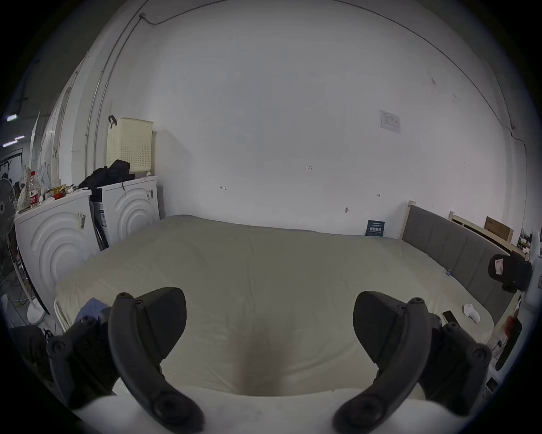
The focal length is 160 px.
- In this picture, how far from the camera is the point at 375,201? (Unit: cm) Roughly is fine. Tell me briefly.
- Roughly 112 cm.
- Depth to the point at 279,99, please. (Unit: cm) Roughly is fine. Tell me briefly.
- Close to 97 cm.
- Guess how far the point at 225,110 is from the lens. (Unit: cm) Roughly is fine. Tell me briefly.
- Depth: 102 cm.
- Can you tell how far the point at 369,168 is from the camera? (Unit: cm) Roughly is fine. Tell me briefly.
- 105 cm, roughly.
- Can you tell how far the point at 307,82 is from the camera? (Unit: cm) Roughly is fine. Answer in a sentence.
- It's 90 cm away.
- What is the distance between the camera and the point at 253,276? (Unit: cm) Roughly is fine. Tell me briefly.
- Estimated at 61 cm.
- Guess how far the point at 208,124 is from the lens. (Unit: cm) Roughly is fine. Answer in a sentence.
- It's 106 cm away.
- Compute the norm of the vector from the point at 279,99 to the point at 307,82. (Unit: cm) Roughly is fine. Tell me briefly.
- About 27 cm apart.
